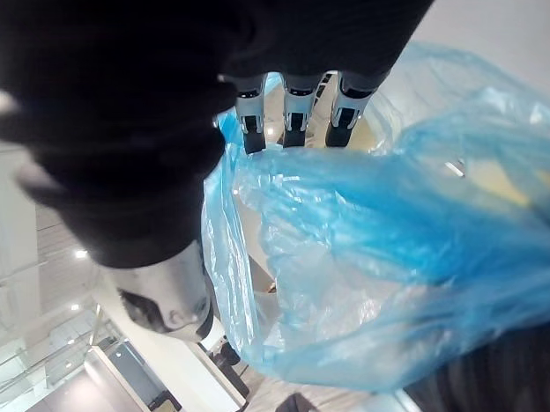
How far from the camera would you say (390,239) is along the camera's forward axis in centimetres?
12.7

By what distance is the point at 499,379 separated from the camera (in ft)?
0.339

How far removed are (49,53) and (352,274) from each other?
131 mm

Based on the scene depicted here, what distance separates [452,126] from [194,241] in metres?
0.188

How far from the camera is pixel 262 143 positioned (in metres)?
0.139

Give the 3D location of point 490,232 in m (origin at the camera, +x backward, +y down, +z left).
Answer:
(-0.127, 0.013, -0.100)

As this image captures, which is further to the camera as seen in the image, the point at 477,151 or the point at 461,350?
the point at 477,151

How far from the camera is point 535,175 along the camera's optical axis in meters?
0.151

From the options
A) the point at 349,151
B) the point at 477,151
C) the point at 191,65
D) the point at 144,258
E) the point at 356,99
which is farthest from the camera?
the point at 477,151

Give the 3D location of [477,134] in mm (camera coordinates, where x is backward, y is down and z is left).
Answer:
(-172, -45, -125)

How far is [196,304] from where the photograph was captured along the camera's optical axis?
2.92 inches

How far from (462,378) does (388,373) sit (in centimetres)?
2.9

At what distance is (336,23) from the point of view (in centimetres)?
9.2

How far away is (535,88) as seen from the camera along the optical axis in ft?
0.754

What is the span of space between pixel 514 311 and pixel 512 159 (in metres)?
0.093

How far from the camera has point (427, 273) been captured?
12.5cm

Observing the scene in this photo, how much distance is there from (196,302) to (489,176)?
0.171 meters

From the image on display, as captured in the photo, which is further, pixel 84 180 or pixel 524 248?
pixel 524 248

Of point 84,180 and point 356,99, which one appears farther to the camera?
point 356,99

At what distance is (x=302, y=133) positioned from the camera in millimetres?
131

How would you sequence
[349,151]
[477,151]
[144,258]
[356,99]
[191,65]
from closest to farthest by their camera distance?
[191,65] < [144,258] < [356,99] < [349,151] < [477,151]

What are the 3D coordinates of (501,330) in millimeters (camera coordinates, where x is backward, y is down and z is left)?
(-112, 52, -94)

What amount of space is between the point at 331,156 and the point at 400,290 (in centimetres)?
7.1
